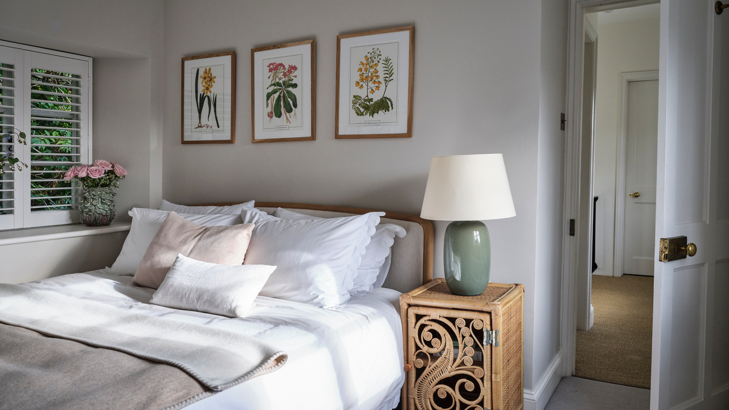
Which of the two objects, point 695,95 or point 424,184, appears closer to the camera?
point 695,95

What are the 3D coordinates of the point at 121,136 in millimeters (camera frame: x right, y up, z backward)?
(-1754, 494, -3588)

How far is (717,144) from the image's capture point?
6.84 feet

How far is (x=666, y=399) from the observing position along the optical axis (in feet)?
6.35

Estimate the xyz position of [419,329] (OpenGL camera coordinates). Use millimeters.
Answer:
(232, -525, -2102)

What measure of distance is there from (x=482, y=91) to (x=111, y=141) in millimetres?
2689

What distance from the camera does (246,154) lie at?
10.5ft

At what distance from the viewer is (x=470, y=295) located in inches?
83.1

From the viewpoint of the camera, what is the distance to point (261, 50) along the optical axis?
3066mm

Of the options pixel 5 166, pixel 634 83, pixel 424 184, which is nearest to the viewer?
pixel 424 184

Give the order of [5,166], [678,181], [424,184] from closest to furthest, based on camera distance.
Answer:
[678,181], [424,184], [5,166]

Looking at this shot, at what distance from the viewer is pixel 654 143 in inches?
219

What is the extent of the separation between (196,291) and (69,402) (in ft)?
2.79

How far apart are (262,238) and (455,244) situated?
34.8 inches

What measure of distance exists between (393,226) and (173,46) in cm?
218

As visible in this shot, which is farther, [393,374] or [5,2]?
[5,2]

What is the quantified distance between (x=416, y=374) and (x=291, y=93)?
5.79 feet

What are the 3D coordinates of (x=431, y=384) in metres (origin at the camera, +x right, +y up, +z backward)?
(0.28, -0.75, -2.07)

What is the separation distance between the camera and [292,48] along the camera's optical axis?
2.96 m

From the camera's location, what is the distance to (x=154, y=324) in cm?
170

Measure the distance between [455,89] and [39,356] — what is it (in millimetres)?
2027

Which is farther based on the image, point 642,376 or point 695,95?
point 642,376

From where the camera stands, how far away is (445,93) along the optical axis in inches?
99.5
